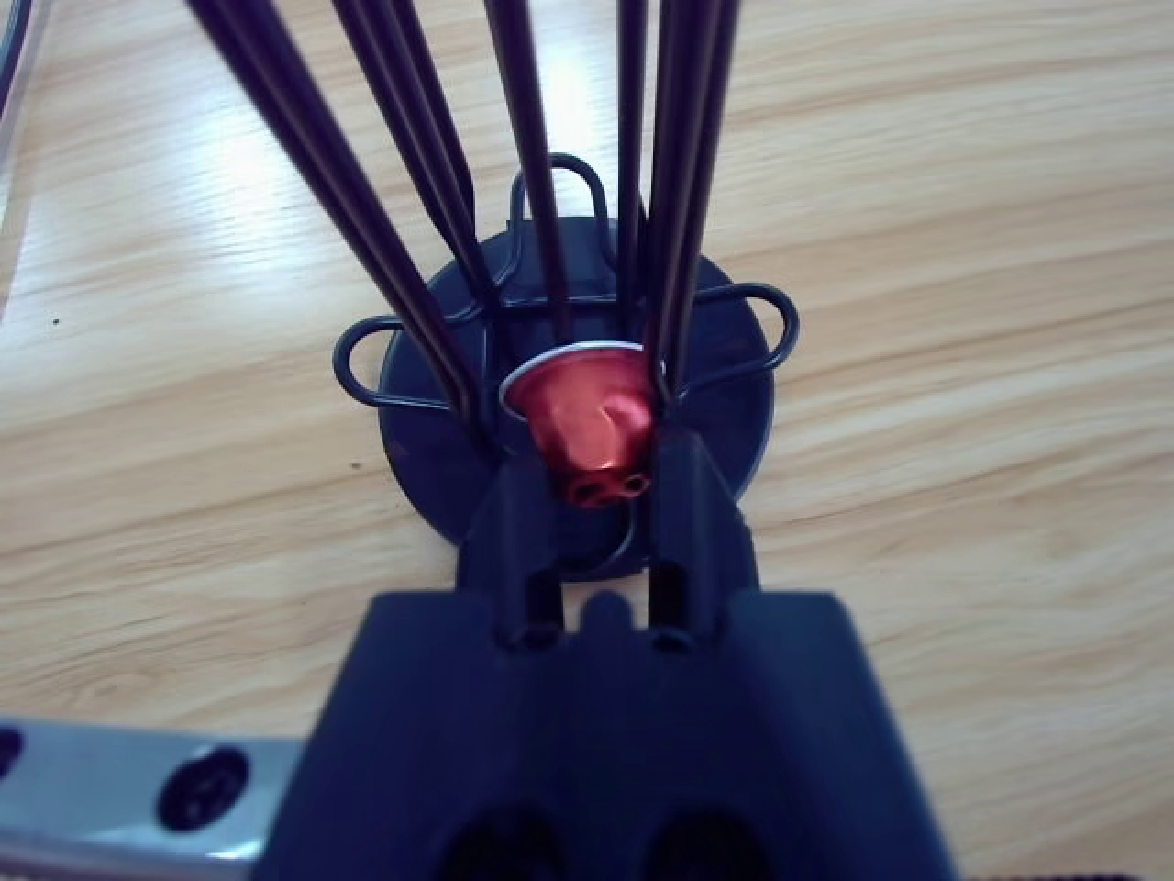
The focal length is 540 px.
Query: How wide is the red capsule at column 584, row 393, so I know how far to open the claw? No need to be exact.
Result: The real width of the red capsule at column 584, row 393 is roughly 1 inch.
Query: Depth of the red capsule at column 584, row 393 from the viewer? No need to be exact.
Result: The distance from the camera to the red capsule at column 584, row 393 is 4 inches.
